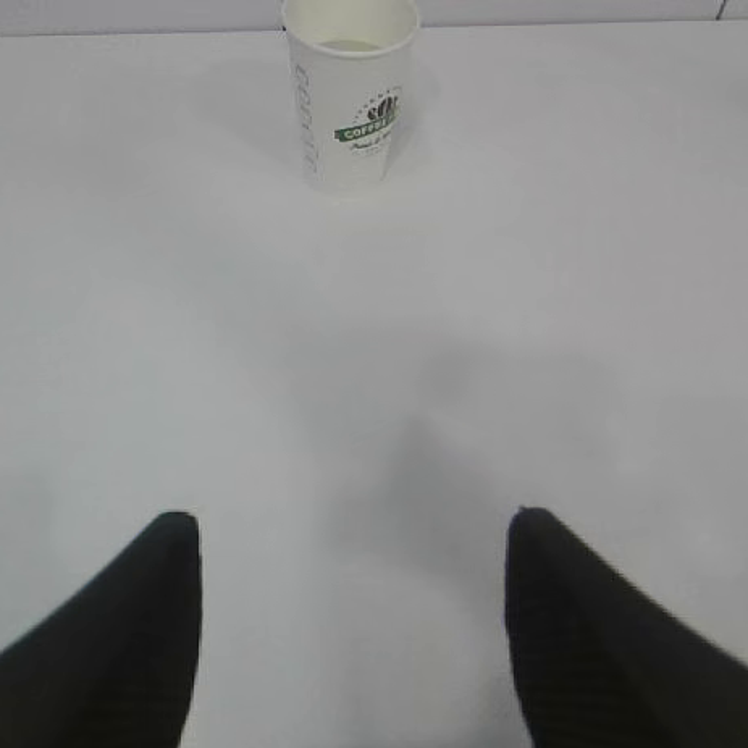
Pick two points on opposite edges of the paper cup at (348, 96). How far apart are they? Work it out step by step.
Real size: about 6.9 cm
Endpoints: (294, 96), (404, 96)
Size in the image = 404 - 294 = 110 px
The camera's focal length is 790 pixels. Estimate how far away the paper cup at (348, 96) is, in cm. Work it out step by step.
Depth = focal length * real size / size in the image = 790 * 6.9 / 110 = 49.6 cm
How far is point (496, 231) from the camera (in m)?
0.53
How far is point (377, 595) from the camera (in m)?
0.36
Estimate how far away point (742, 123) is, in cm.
63.0
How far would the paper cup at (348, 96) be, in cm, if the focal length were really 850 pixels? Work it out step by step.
Depth = focal length * real size / size in the image = 850 * 6.9 / 110 = 53.3 cm
